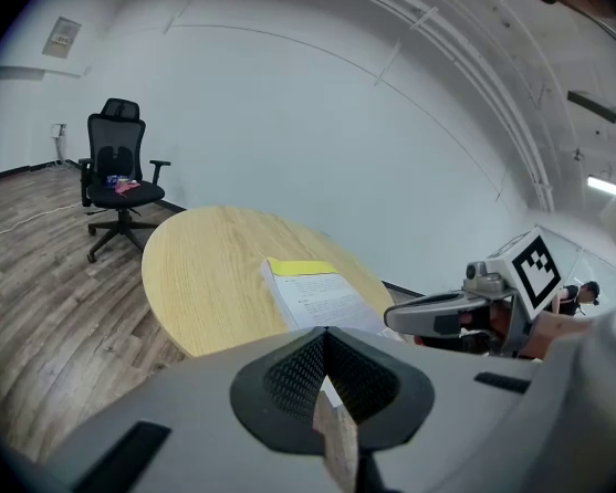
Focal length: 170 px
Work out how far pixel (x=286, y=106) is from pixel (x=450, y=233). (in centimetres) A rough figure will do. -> 260 centimetres
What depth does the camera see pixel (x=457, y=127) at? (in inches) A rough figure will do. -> 52 inches
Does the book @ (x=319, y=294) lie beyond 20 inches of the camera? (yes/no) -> no
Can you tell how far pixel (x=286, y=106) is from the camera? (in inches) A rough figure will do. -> 52 inches
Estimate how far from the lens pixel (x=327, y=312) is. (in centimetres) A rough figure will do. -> 26 centimetres
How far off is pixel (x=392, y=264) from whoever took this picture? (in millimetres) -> 2078 millimetres
